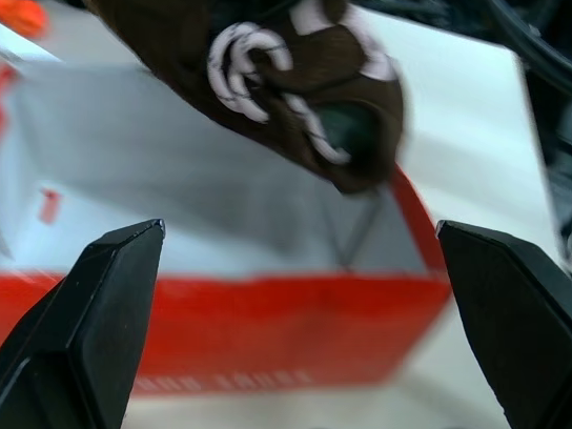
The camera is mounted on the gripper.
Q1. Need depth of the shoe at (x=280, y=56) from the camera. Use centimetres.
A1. 15.3

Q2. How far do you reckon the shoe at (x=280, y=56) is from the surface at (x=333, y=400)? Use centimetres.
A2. 14.1

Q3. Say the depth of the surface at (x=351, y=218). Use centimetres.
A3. 23.6

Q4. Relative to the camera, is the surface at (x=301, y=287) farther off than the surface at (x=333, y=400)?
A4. No.

